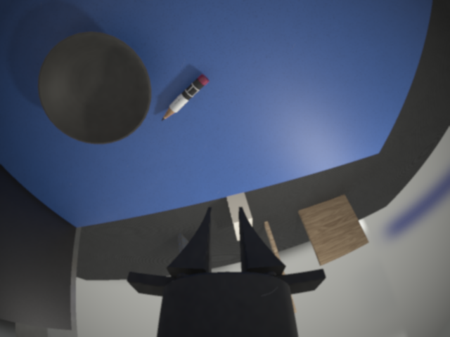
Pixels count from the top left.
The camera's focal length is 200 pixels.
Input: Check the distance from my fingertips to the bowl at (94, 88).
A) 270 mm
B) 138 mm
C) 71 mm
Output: A)
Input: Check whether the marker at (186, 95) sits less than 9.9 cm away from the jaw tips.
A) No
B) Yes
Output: A)
